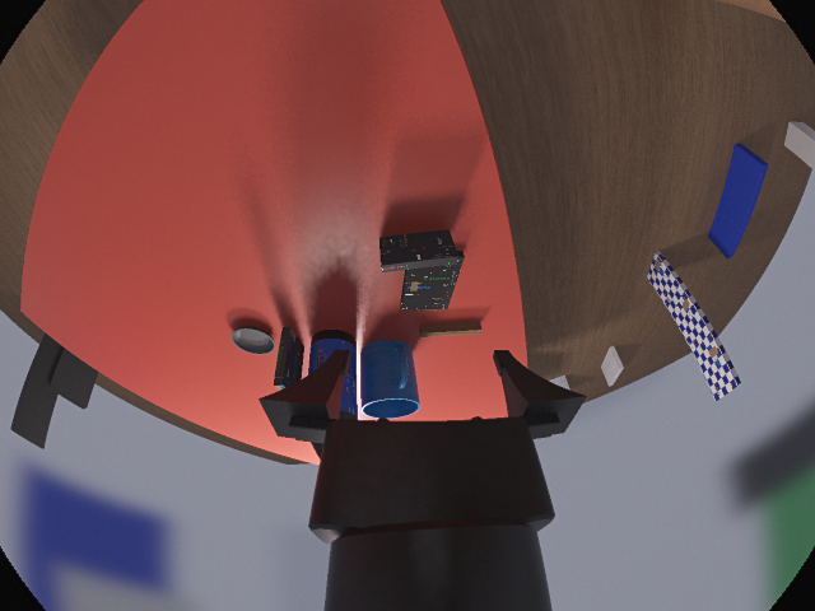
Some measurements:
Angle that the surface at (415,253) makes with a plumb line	1°
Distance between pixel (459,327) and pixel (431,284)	0.107m
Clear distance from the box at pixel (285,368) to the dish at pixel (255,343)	0.018m
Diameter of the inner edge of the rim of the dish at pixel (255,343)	0.063m
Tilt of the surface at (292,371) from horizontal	90°
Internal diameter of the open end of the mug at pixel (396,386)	0.080m
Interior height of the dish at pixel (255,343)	0.010m
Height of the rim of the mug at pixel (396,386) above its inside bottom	0.088m
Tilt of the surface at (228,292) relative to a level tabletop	0°
